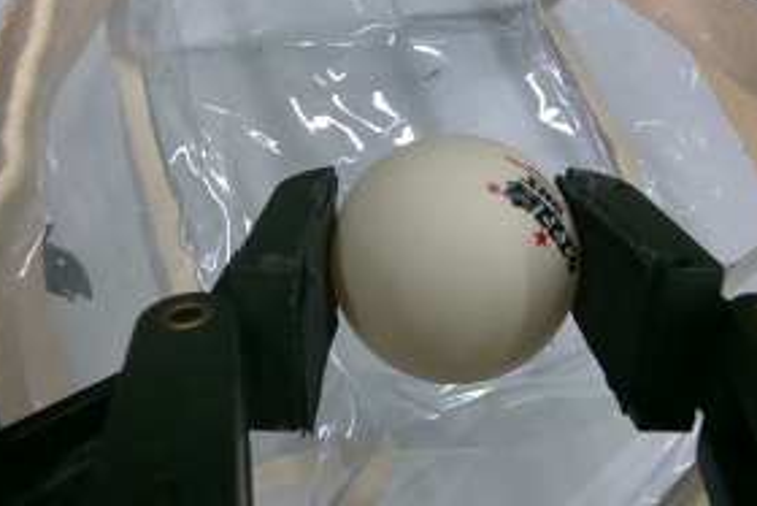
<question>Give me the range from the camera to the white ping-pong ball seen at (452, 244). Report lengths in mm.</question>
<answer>About 80 millimeters</answer>
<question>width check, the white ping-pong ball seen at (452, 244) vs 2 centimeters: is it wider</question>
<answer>Yes</answer>
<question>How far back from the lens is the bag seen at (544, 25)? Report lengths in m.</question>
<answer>About 0.362 meters</answer>
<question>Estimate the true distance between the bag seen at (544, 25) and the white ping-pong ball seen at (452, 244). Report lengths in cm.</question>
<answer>About 31.1 centimeters</answer>
